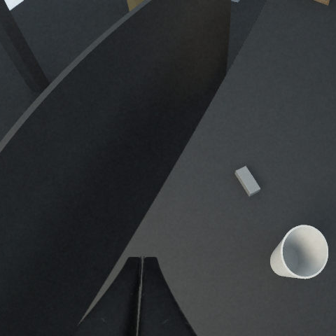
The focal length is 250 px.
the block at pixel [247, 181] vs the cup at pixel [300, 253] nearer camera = cup
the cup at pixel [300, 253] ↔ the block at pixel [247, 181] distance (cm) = 17
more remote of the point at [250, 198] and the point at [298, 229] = point at [250, 198]
